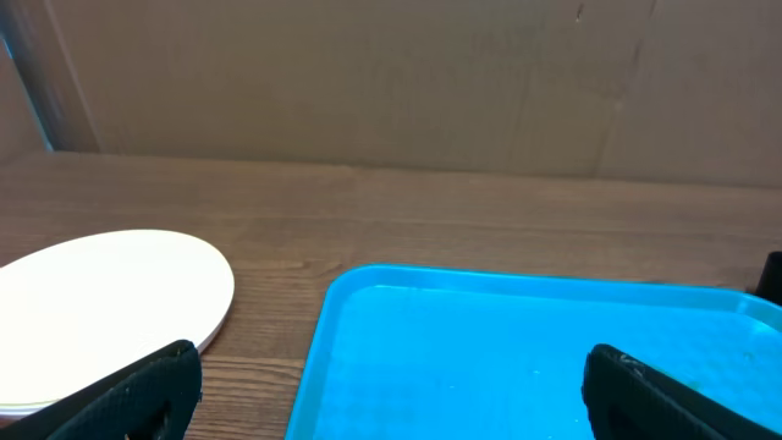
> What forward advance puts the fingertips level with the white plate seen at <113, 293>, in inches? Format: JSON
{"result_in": 8.0}
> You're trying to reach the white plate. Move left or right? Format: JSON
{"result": "left"}
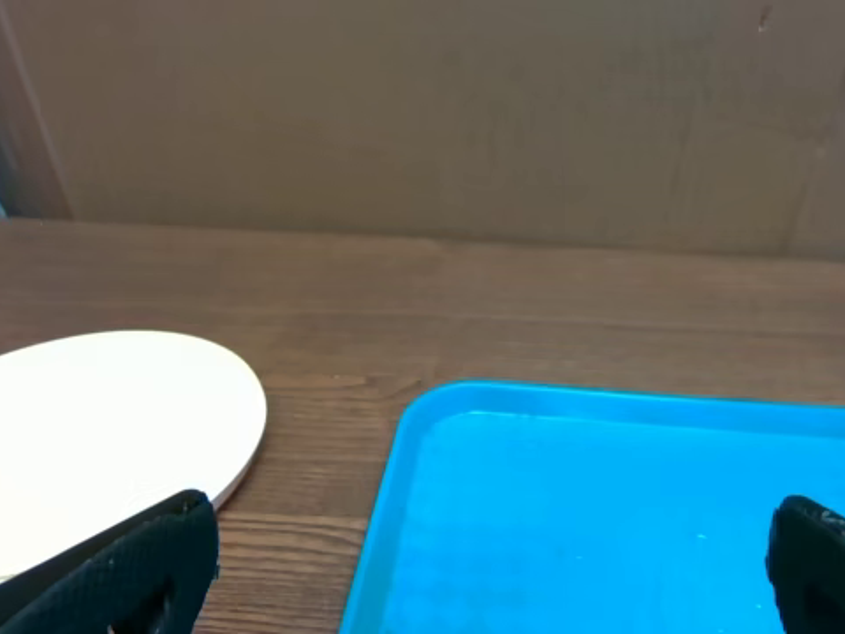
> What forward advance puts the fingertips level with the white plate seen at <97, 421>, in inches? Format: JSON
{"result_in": 8.0}
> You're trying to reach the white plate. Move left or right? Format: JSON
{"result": "left"}
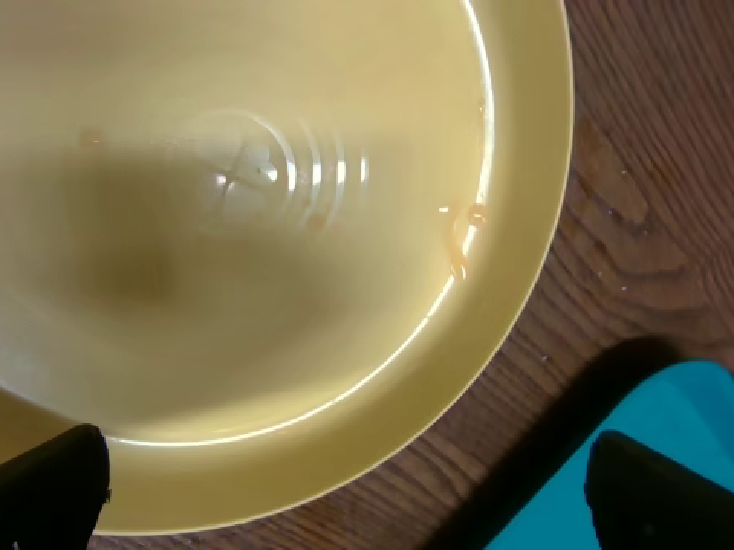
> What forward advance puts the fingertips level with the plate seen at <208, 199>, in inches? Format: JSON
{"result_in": 2.3}
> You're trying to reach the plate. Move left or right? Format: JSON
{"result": "left"}
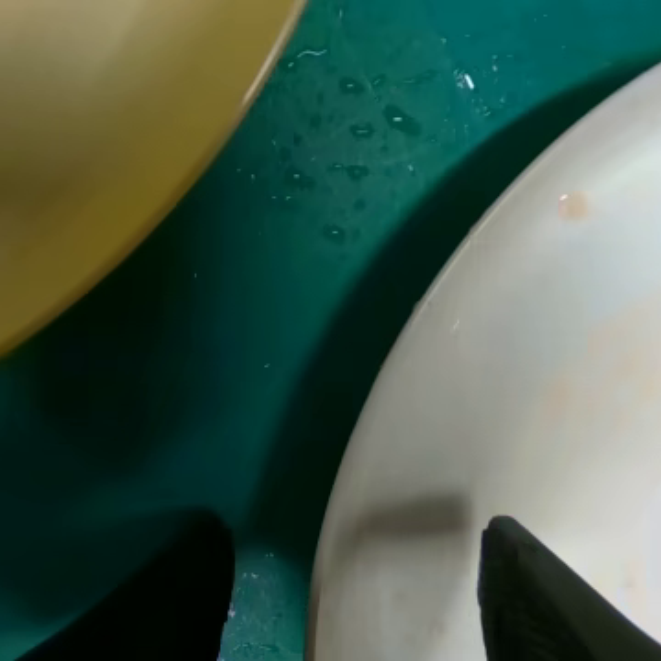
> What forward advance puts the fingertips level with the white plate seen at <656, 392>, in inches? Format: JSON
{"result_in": 1.0}
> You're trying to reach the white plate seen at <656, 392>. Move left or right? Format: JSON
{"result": "right"}
